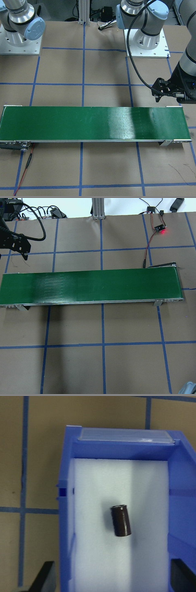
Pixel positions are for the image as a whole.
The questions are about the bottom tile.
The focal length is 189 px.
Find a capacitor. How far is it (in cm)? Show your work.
Pixel: (121, 521)
Edge pixels: (118, 505), (123, 536)
Size in pixels = sqrt((123 - 118)**2 + (536 - 505)**2) = 31 px
Physical size ~ 5.6 cm
Depth = focal length * physical size / size in pixels = 189 * 5.6 / 31 = 34.1 cm
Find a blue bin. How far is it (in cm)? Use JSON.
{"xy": [64, 502], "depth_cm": 24.6}
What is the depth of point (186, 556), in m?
0.30
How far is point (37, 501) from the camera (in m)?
0.36
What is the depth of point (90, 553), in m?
0.36
